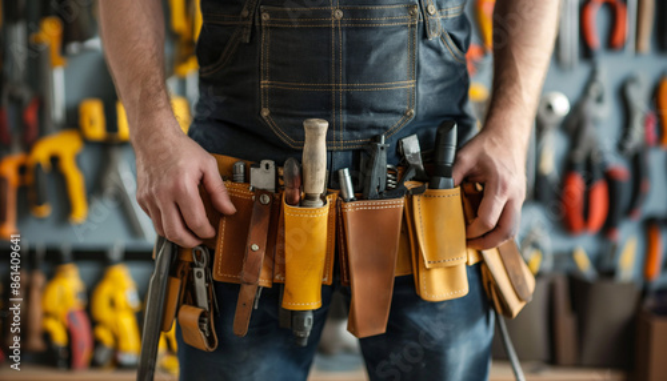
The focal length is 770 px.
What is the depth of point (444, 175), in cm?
72.6
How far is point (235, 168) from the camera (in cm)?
71.7
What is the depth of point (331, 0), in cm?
70.0
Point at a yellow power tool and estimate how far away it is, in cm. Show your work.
Position in the image: (67, 317)
Edge pixels: (62, 264), (74, 368)
Apparent size = sqrt((74 - 62)**2 + (368 - 264)**2) = 105 px
True size ~ 18.7 cm
Distance from the camera = focal length * true size / apparent size = 770 * 18.7 / 105 = 137.1 cm
